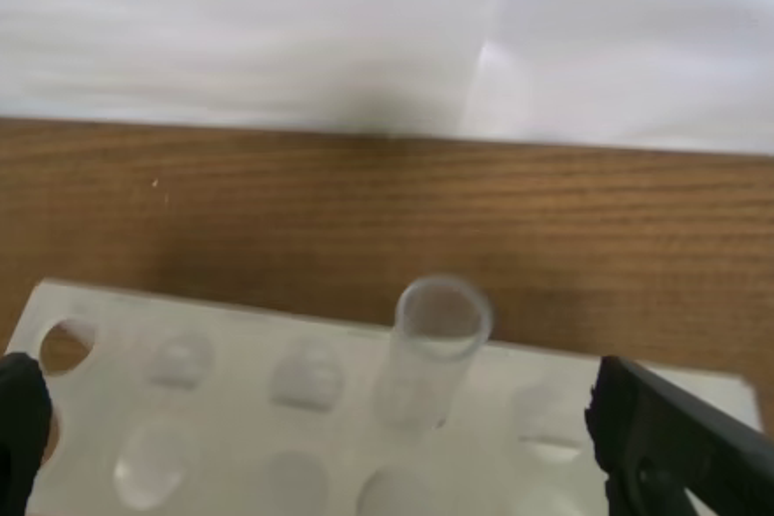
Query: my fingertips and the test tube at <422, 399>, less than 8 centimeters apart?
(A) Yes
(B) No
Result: A
